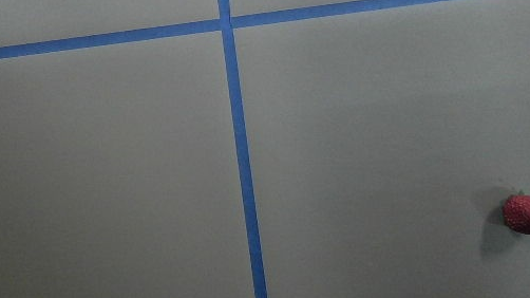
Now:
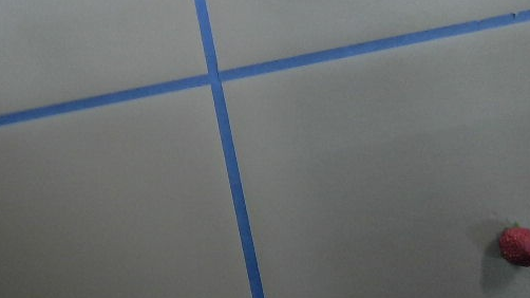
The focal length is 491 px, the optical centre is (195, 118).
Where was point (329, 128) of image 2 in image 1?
[341, 83]
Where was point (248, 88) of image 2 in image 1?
[260, 36]
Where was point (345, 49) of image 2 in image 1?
[364, 2]
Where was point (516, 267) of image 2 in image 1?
[518, 235]
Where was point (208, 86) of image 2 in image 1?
[219, 31]
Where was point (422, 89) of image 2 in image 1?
[439, 49]
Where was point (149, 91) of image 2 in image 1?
[157, 33]
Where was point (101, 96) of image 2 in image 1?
[107, 35]
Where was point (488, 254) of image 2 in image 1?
[491, 220]
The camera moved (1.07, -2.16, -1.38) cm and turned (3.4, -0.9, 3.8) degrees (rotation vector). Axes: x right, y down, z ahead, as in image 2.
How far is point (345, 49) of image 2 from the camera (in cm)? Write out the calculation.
Same point in image 1: (364, 2)
Lens distortion: small
Without the rotation = (364, 2) rotated by (-3.4, 0.9, -3.8) degrees = (363, 21)
Parallax in y = 21 − 49 = -28 px
Pixels from centre = 21 − 118 = -97 px
Depth = (focal length × move down − pixels from centre × move ahead) ÷ parallax = (491 × (-2.16) − (-97) × (-1.38)) ÷ (-28) = (-1060.56 − 133.86) ÷ (-28) = -1194.42 ÷ (-28) = 42.7 cm
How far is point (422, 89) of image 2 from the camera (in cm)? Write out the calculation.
Same point in image 1: (439, 49)
Lens distortion: small
Without the rotation = (439, 49) rotated by (-3.4, 0.9, -3.8) degrees = (443, 62)
Parallax in y = 62 − 89 = -27 px
Pixels from centre = 62 − 118 = -56 px
Depth = (focal length × move down − pixels from centre × move ahead) ÷ parallax = (491 × (-2.16) − (-56) × (-1.38)) ÷ (-27) = (-1060.56 − 77.28) ÷ (-27) = -1137.84 ÷ (-27) = 42.1 cm
